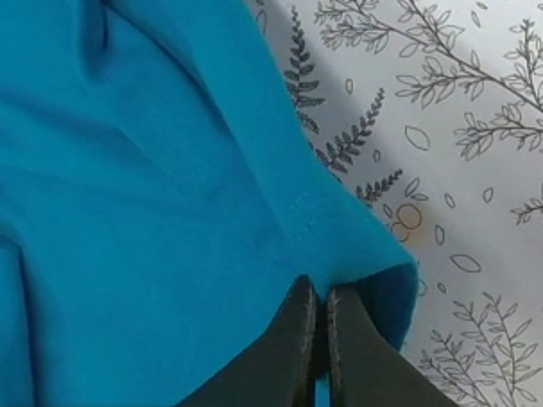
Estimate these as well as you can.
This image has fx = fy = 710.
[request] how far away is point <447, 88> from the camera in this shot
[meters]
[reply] 0.229 m.
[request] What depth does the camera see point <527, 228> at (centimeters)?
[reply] 22.3 cm.
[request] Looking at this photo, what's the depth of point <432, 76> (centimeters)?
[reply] 23.1 cm.
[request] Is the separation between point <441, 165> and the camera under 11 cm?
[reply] Nope.
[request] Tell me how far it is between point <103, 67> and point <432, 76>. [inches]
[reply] 4.6 in.
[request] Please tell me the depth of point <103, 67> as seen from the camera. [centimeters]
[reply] 25.5 cm.
